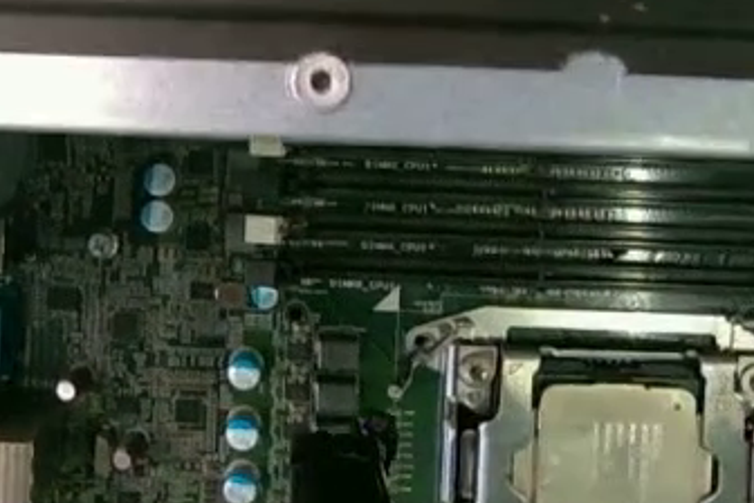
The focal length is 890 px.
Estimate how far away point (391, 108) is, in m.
0.075
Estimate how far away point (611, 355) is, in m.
0.221
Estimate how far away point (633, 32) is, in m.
0.075
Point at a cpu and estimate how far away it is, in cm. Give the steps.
Pixel: (620, 468)
Edges: (533, 458), (707, 478)
Span in pixels = √((707 - 533)² + (478 - 458)²) = 175 px
Actual span ≈ 4.4 cm
Depth = focal length · actual span / span in pixels = 890 · 4.4 / 175 = 22.4 cm
